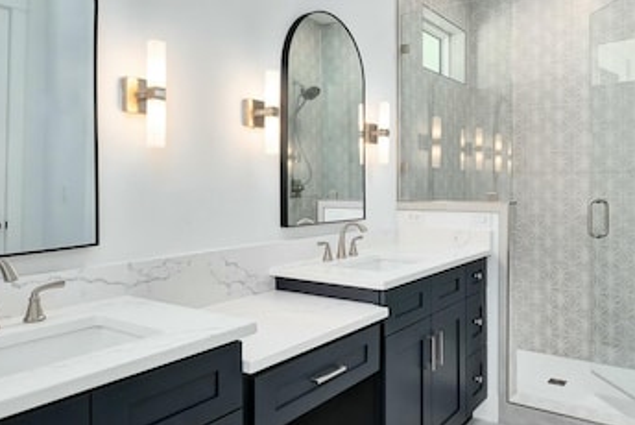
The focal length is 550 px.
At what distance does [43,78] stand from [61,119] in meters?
0.12

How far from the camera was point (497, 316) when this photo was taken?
2.90 m

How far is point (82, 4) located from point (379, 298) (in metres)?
1.37

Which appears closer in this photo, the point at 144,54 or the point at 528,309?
the point at 144,54

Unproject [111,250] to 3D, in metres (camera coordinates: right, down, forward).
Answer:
(-0.64, 0.11, 1.79)

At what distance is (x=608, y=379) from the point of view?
313 centimetres

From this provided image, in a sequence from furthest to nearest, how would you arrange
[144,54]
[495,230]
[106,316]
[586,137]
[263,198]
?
1. [586,137]
2. [495,230]
3. [263,198]
4. [144,54]
5. [106,316]

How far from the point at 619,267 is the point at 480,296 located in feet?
2.91

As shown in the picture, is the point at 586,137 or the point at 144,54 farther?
the point at 586,137

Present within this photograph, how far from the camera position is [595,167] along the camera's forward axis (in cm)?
313

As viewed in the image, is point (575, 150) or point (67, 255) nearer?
point (67, 255)

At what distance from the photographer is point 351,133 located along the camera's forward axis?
285 cm

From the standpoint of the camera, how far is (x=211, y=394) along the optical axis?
136 cm

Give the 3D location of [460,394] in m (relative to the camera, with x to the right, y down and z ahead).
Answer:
(0.69, 0.87, 2.64)

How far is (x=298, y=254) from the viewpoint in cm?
248

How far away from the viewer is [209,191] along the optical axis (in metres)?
2.09

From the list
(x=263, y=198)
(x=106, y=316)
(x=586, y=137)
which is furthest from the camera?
(x=586, y=137)

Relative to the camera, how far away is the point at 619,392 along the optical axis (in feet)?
9.66

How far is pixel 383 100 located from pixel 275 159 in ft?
3.42

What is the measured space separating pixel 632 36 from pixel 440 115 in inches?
44.8

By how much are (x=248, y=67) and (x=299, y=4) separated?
498 millimetres

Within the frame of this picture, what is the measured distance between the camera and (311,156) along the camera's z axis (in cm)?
257

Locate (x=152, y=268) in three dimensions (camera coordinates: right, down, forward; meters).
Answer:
(-0.53, 0.18, 1.87)
